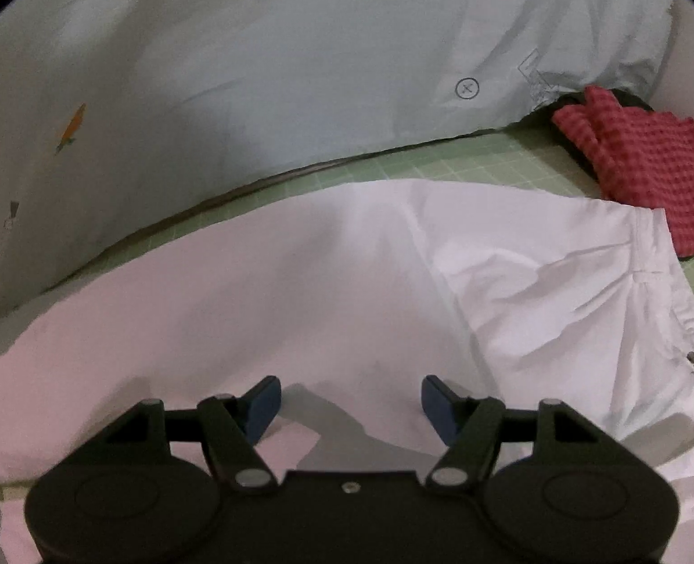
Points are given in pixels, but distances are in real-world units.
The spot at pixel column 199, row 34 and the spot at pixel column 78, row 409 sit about 29.8cm from each other.
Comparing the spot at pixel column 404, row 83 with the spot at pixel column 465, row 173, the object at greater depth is the spot at pixel column 465, row 173.
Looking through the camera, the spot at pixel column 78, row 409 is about 15.7cm away.
